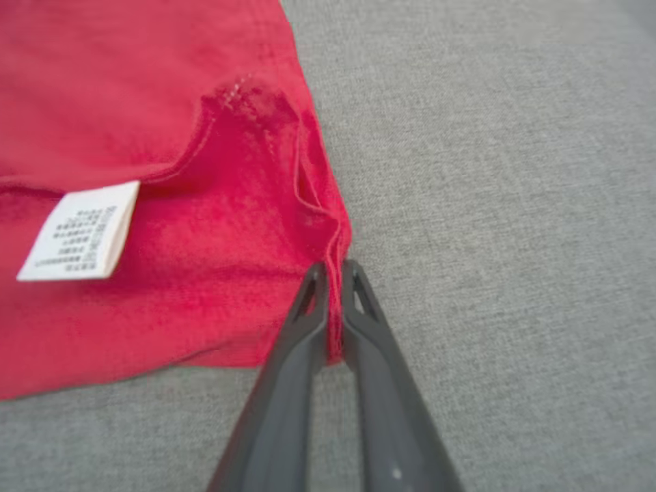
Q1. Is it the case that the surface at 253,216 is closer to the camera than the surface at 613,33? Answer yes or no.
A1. yes

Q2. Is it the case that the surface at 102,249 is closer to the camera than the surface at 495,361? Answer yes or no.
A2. yes

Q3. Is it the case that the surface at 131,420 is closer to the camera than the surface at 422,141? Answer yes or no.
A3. yes

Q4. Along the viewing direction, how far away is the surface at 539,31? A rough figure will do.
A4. It's 174 millimetres away.

